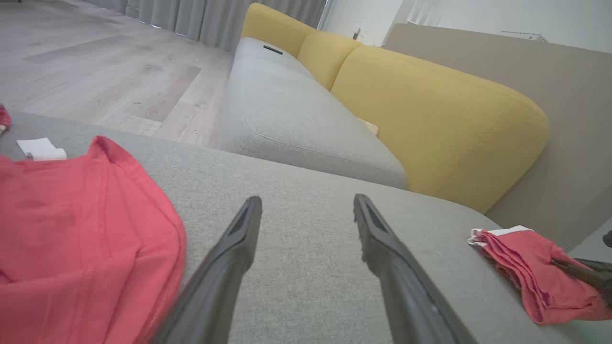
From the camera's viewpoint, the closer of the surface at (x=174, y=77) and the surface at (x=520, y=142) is the surface at (x=520, y=142).
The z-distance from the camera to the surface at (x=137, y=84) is 1.27 metres.
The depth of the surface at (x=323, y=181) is 0.38 metres.
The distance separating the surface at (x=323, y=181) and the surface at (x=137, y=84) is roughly 1.41 metres.
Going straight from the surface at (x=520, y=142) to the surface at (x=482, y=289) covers 0.58 metres.
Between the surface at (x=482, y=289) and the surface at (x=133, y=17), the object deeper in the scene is the surface at (x=133, y=17).
